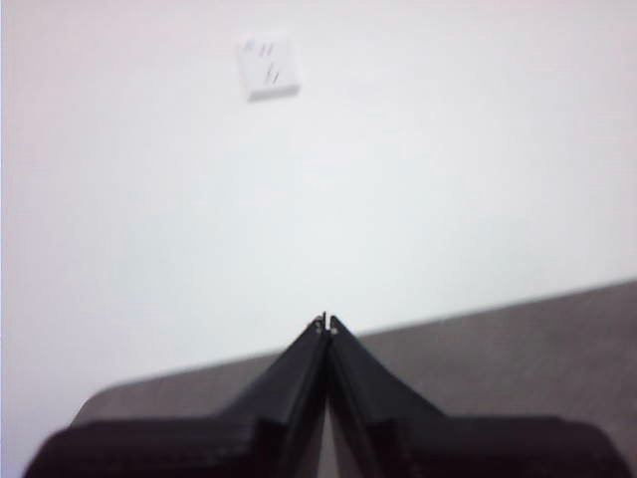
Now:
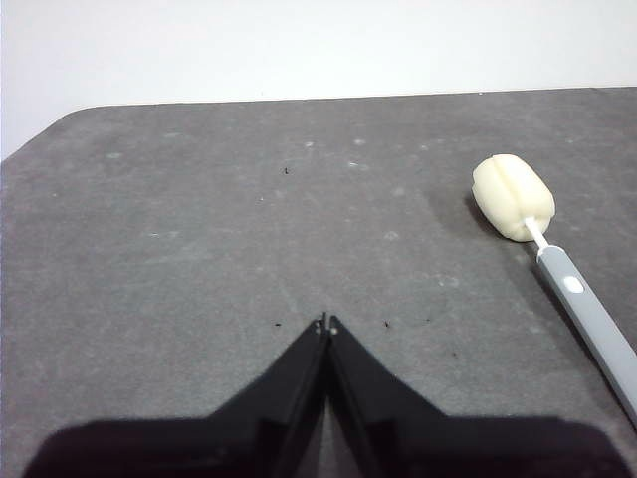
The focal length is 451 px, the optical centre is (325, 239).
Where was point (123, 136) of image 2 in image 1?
hidden
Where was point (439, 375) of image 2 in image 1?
out of view
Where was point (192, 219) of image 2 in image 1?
out of view
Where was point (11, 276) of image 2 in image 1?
out of view
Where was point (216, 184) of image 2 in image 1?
out of view
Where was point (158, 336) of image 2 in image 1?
out of view
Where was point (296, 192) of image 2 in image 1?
out of view
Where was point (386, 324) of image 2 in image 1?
out of view
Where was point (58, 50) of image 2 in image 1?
[82, 348]
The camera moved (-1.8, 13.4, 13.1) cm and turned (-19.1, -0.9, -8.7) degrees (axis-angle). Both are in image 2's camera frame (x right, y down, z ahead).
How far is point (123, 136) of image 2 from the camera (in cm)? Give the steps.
Match in image 1: hidden, so can't triangulate
Estimated depth ≈ 59.6 cm
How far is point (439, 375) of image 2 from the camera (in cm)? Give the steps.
Match in image 1: out of view, so can't triangulate
Estimated depth ≈ 25.9 cm
